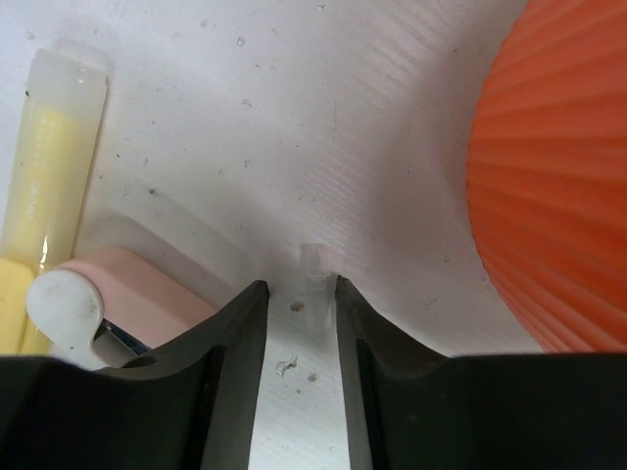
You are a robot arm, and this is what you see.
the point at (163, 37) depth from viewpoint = 132 millimetres
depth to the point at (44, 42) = 133 millimetres
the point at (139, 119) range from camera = 139 millimetres
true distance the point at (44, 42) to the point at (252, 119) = 76 millimetres
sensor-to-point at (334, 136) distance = 138 millimetres
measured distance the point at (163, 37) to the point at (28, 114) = 54 millimetres
